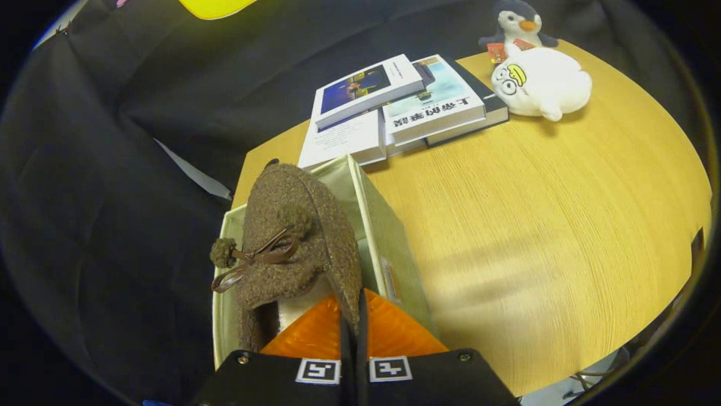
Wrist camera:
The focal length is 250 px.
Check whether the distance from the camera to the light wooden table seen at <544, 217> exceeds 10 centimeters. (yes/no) Yes
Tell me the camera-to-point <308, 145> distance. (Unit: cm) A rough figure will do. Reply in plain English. The estimated depth of point <308, 145> from the camera is 47 centimeters.
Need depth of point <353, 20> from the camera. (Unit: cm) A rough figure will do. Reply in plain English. Point <353, 20> sits 50 centimeters from the camera.
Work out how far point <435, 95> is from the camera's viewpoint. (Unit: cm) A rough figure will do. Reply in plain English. The distance from the camera to point <435, 95> is 39 centimeters.
